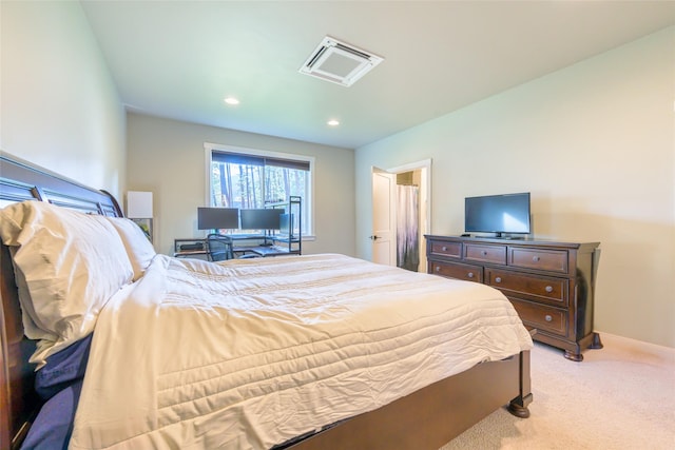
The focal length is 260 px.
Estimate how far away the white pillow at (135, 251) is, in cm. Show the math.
Edge pixels: (109, 216), (138, 279)
Real span ≈ 39.7 cm
Span in pixels = √((138 - 109)² + (279 - 216)²) = 69 px
Depth = focal length · real span / span in pixels = 260 · 39.7 / 69 = 149.6 cm
